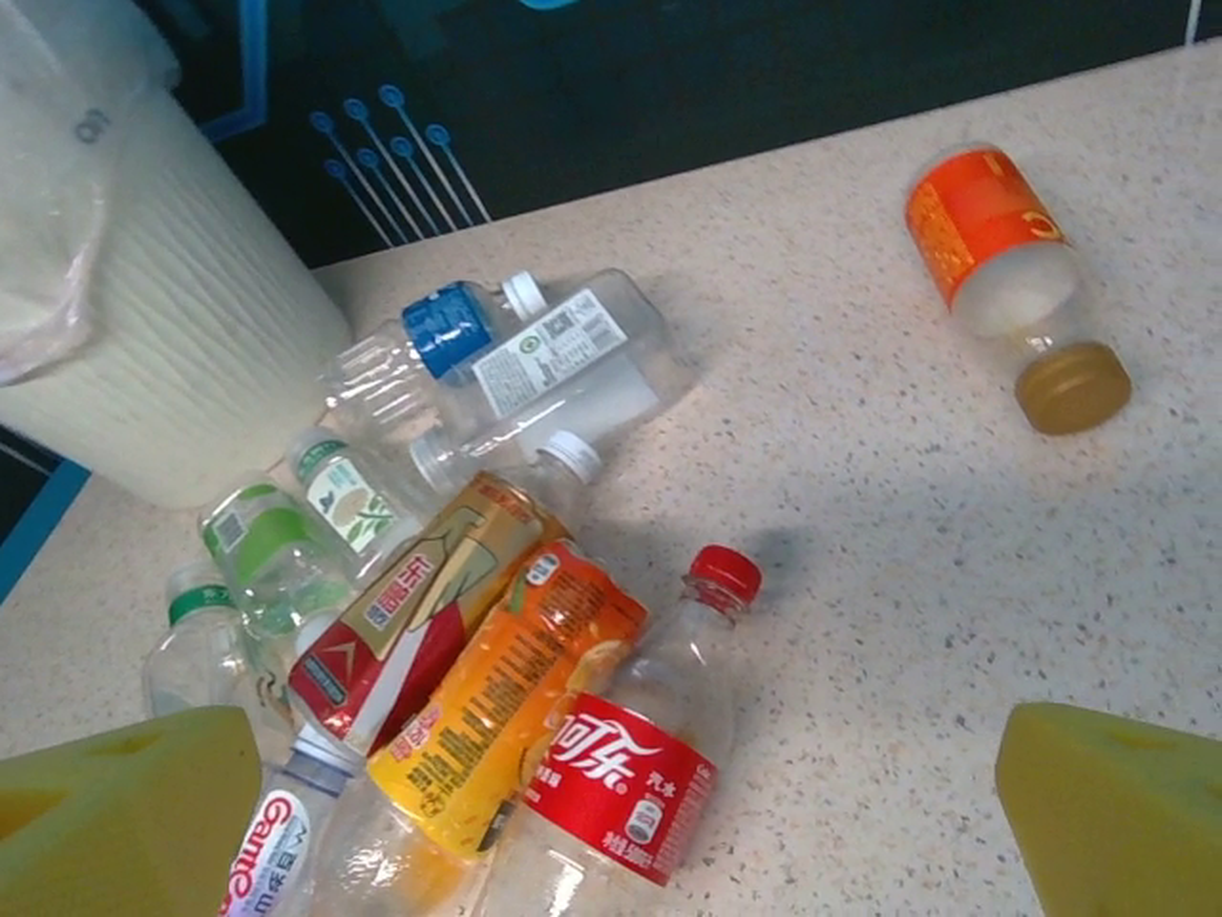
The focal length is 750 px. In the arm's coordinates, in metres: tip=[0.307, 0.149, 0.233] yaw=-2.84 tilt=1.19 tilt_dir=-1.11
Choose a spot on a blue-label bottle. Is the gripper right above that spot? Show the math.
Blue-label bottle: at (442, 327)
Going straight down, the gripper lands: below the image
Offset right in the image ≈ -0.184 m
Offset up in the image ≈ 0.344 m
Image right, in the arm's axes = (cos(yaw), sin(yaw)) = (cos(-2.84), sin(-2.84)) = (-0.955, -0.297)
Image up, in the arm's axes = (-sin(yaw), cos(yaw)) = (0.297, -0.955)
Move = offset right * image right + offset up * image up = -0.184 * (-0.955, -0.297) + 0.344 * (0.297, -0.955) = (0.278, -0.274) m
Goal = tip + move = (0.307, 0.149) + (0.278, -0.274) = (0.585, -0.125) m
Distance to move = sqrt(0.278^2 + (-0.274)^2) = 0.390 m
Lined up (within 0.02 m)? 0.390 >= 0.02, so no
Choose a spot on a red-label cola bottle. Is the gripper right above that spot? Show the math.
Red-label cola bottle: at (640, 755)
Going straight down, the gripper lands: below the image
Offset right in the image ≈ -0.059 m
Offset up in the image ≈ 0.059 m
Image right, in the arm's axes = (cos(yaw), sin(yaw)) = (cos(-2.84), sin(-2.84)) = (-0.955, -0.297)
Image up, in the arm's axes = (-sin(yaw), cos(yaw)) = (0.297, -0.955)
Move = offset right * image right + offset up * image up = -0.059 * (-0.955, -0.297) + 0.059 * (0.297, -0.955) = (0.074, -0.039) m
Goal = tip + move = (0.307, 0.149) + (0.074, -0.039) = (0.381, 0.110) m
Distance to move = sqrt(0.074^2 + (-0.039)^2) = 0.084 m
Lined up (within 0.02 m)? 0.084 >= 0.02, so no
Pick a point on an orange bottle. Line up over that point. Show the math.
Orange bottle: at (501, 705)
Going straight down, the gripper lands: below the image
Offset right in the image ≈ -0.119 m
Offset up in the image ≈ 0.087 m
Image right, in the arm's axes = (cos(yaw), sin(yaw)) = (cos(-2.84), sin(-2.84)) = (-0.955, -0.297)
Image up, in the arm's axes = (-sin(yaw), cos(yaw)) = (0.297, -0.955)
Move = offset right * image right + offset up * image up = -0.119 * (-0.955, -0.297) + 0.087 * (0.297, -0.955) = (0.139, -0.048) m
Goal = tip + move = (0.307, 0.149) + (0.139, -0.048) = (0.446, 0.101) m
Distance to move = sqrt(0.139^2 + (-0.048)^2) = 0.147 m
Lined up before the move (within 0.02 m)? 0.147 >= 0.02, so no
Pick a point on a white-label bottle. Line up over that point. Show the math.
White-label bottle: at (554, 352)
Going straight down, the gripper lands: below the image
Offset right in the image ≈ -0.106 m
Offset up in the image ≈ 0.294 m
Image right, in the arm's axes = (cos(yaw), sin(yaw)) = (cos(-2.84), sin(-2.84)) = (-0.955, -0.297)
Image up, in the arm's axes = (-sin(yaw), cos(yaw)) = (0.297, -0.955)
Move = offset right * image right + offset up * image up = -0.106 * (-0.955, -0.297) + 0.294 * (0.297, -0.955) = (0.189, -0.249) m
Goal = tip + move = (0.307, 0.149) + (0.189, -0.249) = (0.496, -0.100) m
Distance to move = sqrt(0.189^2 + (-0.249)^2) = 0.313 m
Lined up before the move (within 0.02 m)? 0.313 >= 0.02, so no
